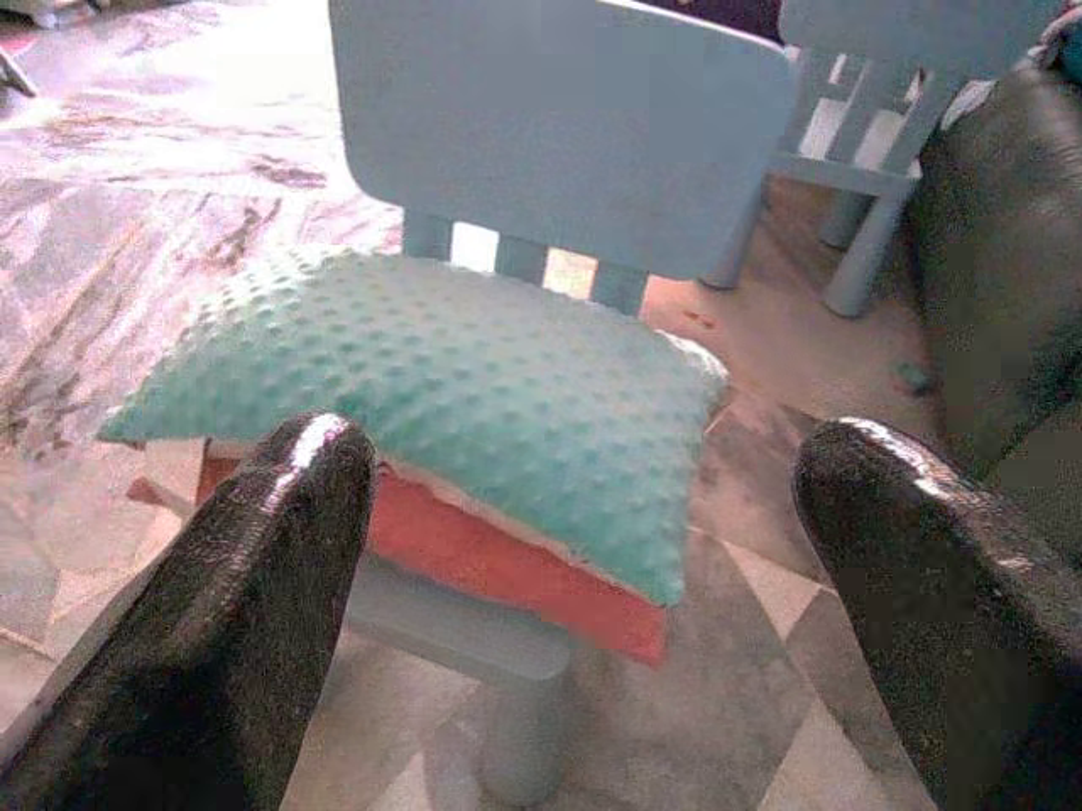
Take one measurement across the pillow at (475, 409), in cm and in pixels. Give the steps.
Real span ≈ 36.9 cm
Endpoints: (196, 326), (694, 474)
Span in the image = √((694 - 196)² + (474 - 326)²) = 520 px
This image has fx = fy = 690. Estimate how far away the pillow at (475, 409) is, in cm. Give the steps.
Distance from the camera = focal length · real span / span in the image = 690 · 36.9 / 520 = 49.0 cm
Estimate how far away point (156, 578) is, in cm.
6.3
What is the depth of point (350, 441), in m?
0.094
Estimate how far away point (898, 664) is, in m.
0.081
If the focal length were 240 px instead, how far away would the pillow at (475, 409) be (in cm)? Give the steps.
Distance from the camera = focal length · real span / span in the image = 240 · 36.9 / 520 = 17.0 cm
